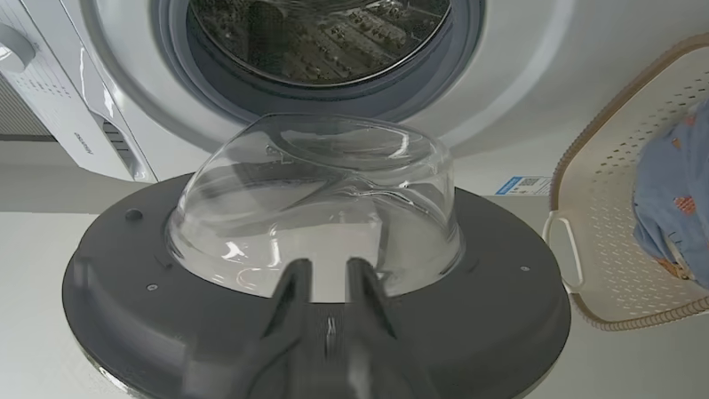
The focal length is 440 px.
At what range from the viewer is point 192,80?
0.477 m

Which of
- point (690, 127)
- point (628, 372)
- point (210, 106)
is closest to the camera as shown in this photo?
point (690, 127)

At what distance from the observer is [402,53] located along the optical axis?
1.736 feet

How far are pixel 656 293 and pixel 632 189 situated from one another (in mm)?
127

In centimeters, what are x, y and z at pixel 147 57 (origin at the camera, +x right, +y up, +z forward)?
(-21.5, 14.8, 43.9)

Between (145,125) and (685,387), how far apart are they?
729 mm

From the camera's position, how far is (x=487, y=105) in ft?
1.813

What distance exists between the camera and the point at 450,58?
48.6cm

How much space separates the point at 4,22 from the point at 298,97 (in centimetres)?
30.9

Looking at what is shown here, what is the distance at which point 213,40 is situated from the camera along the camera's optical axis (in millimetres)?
479

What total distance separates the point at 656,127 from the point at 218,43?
497 millimetres

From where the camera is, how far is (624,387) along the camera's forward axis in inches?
25.34

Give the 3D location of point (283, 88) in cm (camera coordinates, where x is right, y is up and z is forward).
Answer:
(-8.8, 13.7, 53.9)

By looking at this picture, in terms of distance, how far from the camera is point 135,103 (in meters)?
0.486

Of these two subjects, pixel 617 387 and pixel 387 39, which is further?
pixel 617 387

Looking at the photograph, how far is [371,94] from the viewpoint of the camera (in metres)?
0.572

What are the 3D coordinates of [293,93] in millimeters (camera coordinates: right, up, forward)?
(-76, 131, 544)

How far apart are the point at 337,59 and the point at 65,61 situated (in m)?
0.295

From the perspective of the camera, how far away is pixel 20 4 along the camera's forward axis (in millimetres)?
359

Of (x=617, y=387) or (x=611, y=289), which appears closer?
(x=611, y=289)

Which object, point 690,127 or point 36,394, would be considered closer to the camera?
point 690,127

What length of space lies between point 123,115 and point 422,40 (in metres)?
0.366

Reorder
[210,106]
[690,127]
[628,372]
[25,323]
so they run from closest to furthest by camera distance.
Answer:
1. [690,127]
2. [210,106]
3. [628,372]
4. [25,323]
